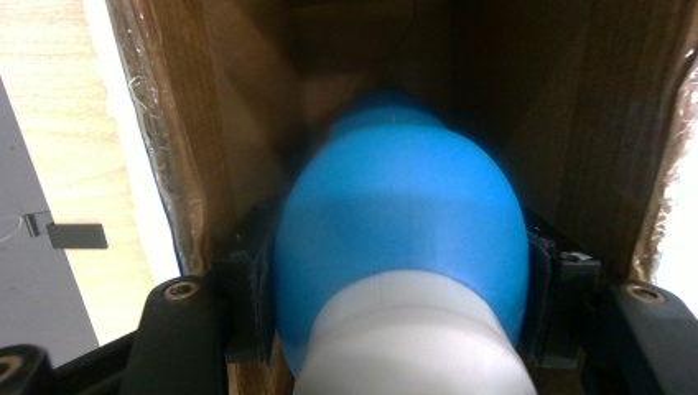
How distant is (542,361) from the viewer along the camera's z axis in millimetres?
75

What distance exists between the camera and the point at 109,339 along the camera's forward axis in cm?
31.6

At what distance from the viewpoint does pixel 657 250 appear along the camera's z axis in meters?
0.072

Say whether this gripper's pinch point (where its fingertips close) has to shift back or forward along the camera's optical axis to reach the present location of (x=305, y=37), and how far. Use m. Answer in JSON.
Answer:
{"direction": "forward", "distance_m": 0.097}

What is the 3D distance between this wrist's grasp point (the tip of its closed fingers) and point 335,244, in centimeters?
4.5

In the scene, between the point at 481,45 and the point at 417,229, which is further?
the point at 481,45

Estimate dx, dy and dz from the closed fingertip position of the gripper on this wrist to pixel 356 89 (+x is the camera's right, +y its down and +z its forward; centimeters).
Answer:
(-0.5, -7.4, 10.6)

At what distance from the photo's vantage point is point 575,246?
0.072m

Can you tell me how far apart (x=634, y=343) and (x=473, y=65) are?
14.6 cm

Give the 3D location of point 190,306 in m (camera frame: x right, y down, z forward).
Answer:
(-0.028, 0.019, 0.063)

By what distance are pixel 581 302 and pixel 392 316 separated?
0.042 m

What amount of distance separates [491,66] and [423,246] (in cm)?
11.4

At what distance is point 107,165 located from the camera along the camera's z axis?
0.258 m

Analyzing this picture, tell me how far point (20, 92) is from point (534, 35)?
314mm

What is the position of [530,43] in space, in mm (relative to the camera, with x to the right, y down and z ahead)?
(59, -50, 115)

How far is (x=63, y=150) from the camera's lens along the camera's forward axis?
25.7 cm

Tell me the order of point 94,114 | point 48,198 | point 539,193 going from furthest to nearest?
point 48,198, point 94,114, point 539,193

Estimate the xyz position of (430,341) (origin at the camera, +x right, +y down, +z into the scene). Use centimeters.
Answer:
(1.1, 2.0, 5.0)

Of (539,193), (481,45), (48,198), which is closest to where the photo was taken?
(539,193)

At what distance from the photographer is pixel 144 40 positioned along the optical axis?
0.206 ft

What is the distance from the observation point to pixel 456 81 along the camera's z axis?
20.1 centimetres

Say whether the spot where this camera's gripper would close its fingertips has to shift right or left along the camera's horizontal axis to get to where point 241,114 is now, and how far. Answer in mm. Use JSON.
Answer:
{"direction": "left", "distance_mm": 42}

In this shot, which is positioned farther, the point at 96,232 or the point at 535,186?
the point at 96,232

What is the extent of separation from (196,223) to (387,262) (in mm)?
42

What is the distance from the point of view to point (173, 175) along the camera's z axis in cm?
7.2

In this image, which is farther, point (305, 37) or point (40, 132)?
point (40, 132)

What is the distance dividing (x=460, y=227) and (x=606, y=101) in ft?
0.154
